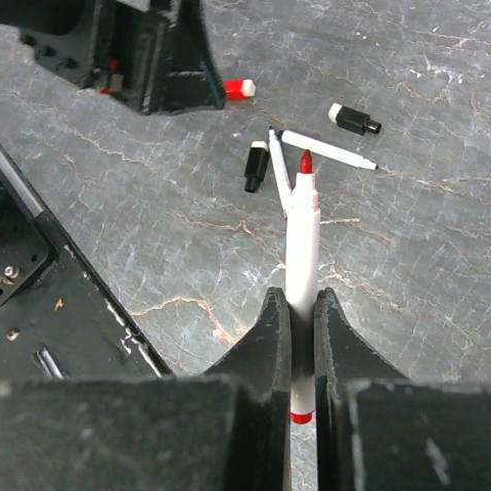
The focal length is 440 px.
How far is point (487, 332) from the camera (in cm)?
26.7
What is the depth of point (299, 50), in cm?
37.3
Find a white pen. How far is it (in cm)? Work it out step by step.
Location: (293, 138)
Endpoints: (279, 134), (377, 167)
Apparent span = √((377 - 279)² + (167 - 134)²) = 103 px
Actual span ≈ 8.1 cm
Depth = focal length × actual span / apparent span = 440 × 8.1 / 103 = 34.6 cm
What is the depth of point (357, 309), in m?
0.29
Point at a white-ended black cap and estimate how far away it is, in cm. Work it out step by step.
Location: (356, 122)
Endpoints: (330, 111), (379, 130)
Apparent span = √((379 - 330)² + (130 - 111)²) = 53 px
Actual span ≈ 4.1 cm
Depth = focal length × actual span / apparent span = 440 × 4.1 / 53 = 34.0 cm
